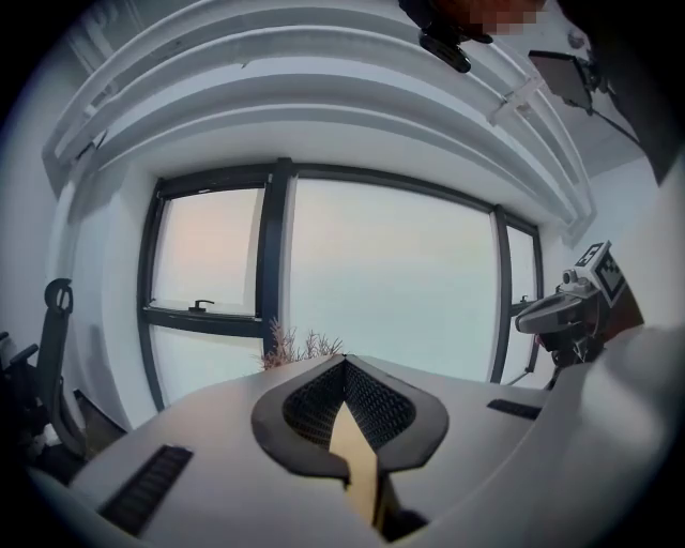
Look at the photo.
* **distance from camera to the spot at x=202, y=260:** 73.8 cm
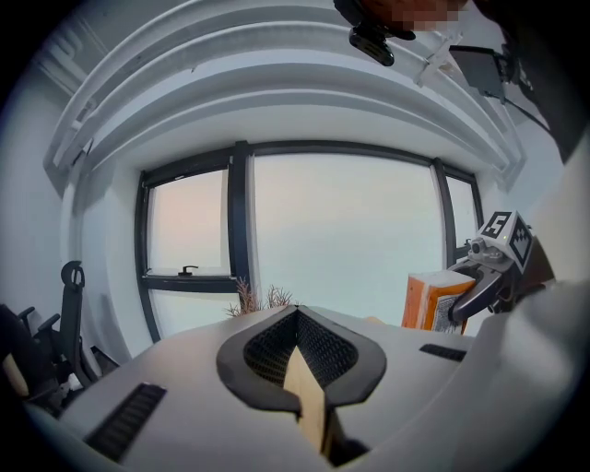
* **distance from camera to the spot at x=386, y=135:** 73.1 cm
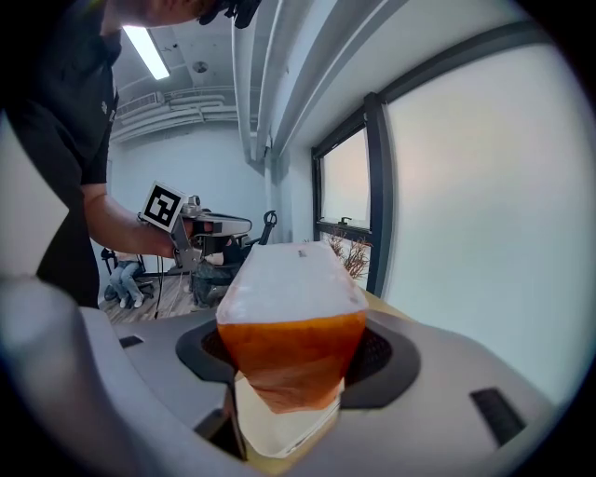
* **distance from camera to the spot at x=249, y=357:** 6.6 cm
